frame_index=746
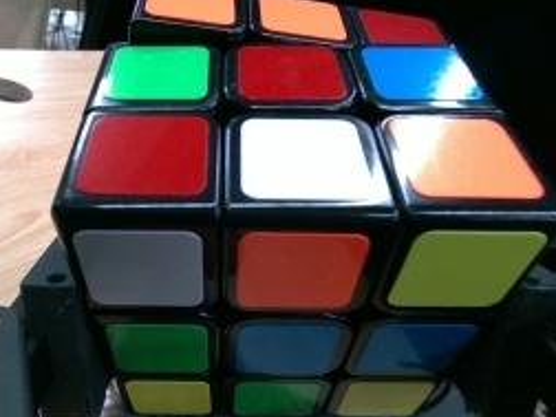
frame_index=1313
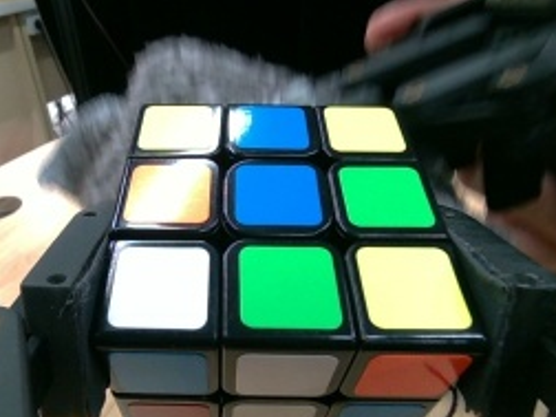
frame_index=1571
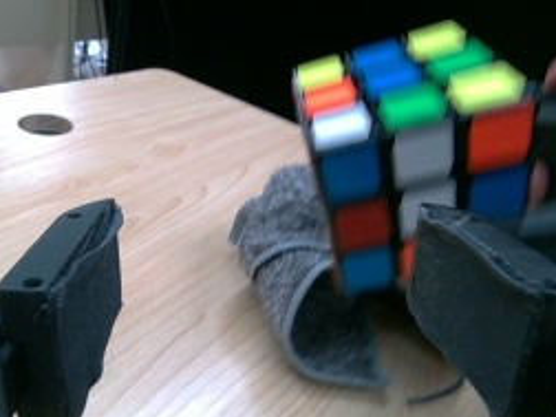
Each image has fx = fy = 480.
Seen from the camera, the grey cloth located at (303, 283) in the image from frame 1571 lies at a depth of 9.0 inches.
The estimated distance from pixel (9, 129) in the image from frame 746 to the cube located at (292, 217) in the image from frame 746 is 14.3 inches.
